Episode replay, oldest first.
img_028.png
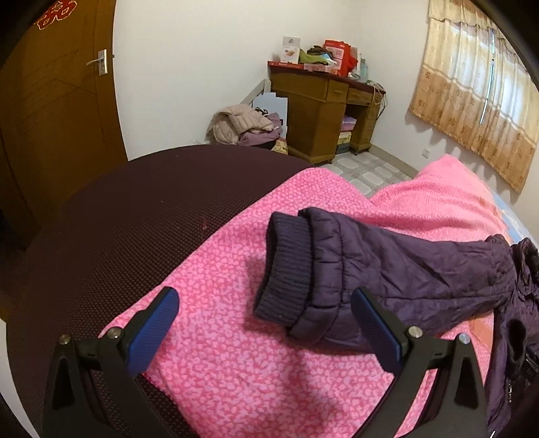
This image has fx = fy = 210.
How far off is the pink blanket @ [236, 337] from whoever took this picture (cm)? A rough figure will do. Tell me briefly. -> 13 centimetres or so.
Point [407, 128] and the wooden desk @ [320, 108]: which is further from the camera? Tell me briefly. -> Point [407, 128] is farther.
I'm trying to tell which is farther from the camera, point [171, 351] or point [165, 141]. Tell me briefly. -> Point [165, 141] is further.
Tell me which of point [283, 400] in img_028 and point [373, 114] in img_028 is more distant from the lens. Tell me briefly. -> The farther one is point [373, 114] in img_028.
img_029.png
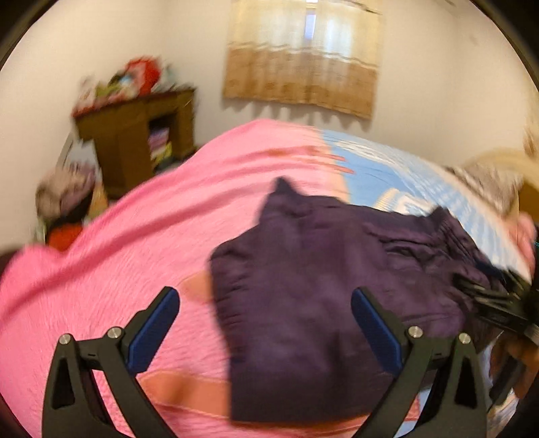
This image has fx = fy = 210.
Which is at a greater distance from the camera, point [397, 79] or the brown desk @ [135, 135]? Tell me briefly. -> It would be point [397, 79].
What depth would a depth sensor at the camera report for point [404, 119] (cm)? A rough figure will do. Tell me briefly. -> 138 centimetres, roughly.
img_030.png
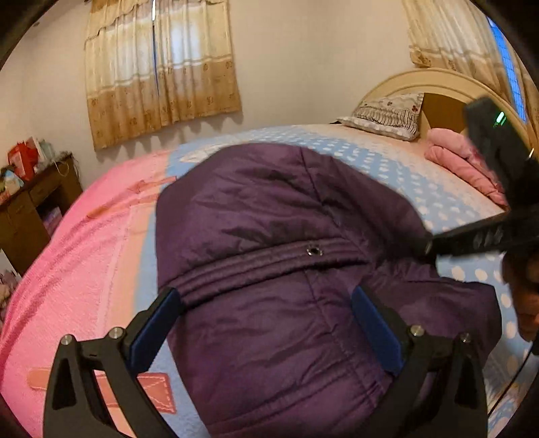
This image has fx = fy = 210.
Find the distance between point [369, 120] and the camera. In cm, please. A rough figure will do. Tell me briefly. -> 106 centimetres from the camera.
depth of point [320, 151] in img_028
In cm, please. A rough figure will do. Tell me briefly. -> Looks like 130 centimetres.
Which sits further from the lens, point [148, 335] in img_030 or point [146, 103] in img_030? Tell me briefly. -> It would be point [146, 103] in img_030.
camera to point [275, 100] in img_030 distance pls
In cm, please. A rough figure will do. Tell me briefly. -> About 166 centimetres.
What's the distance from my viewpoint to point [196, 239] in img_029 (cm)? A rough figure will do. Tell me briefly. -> Close to 23 centimetres.
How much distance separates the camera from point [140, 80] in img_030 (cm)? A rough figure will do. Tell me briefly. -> About 112 centimetres.
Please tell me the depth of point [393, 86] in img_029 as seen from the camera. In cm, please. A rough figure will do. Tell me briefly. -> I'd estimate 122 centimetres.
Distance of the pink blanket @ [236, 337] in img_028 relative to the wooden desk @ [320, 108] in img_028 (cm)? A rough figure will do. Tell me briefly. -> About 126 centimetres apart.
